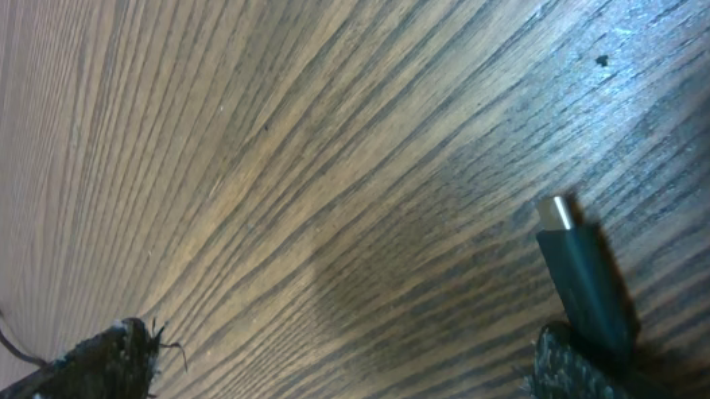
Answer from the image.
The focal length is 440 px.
Q: Roughly how far is the surface at (x=658, y=248) from the surface at (x=693, y=380) in the actual scene?
A: 1.0 in
Q: What's the spatial distance between the surface at (x=305, y=396) and the surface at (x=675, y=298)?
A: 4.6 in
Q: What's the range from the camera to the surface at (x=407, y=68)?
A: 4.2 in
Q: What's the z-distance of the surface at (x=675, y=298) from the camera?
A: 3.3 in
Q: Compare the depth of the surface at (x=325, y=263) and the surface at (x=693, y=380); which is closer to the camera?
A: The surface at (x=693, y=380)
